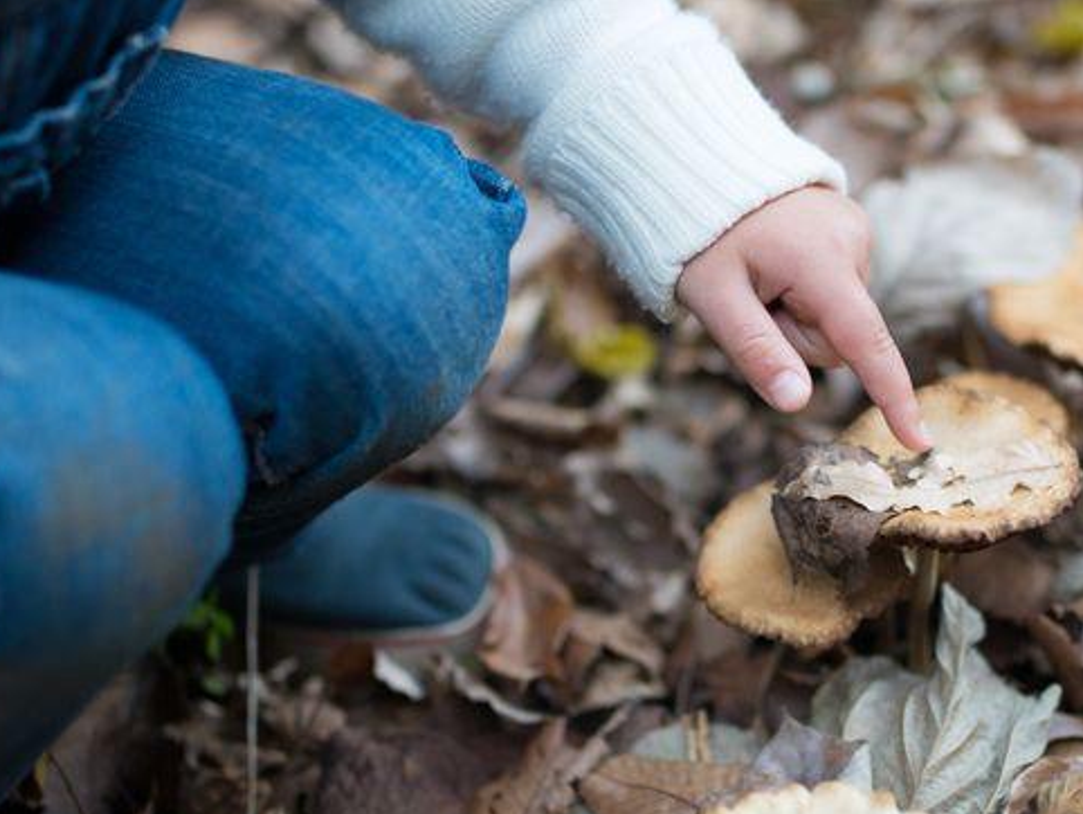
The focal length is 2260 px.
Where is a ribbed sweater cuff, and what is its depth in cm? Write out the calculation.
Position in the image: (668, 154)
Edges: (538, 183), (785, 124)
Apparent size = √((785 - 538)² + (183 - 124)²) = 254 px
Actual size ≈ 7.1 cm
Distance from the camera = focal length · actual size / apparent size = 2260 · 7.1 / 254 = 63.2 cm
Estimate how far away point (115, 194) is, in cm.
60.0
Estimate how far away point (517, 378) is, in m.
0.870
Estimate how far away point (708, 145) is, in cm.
62.2
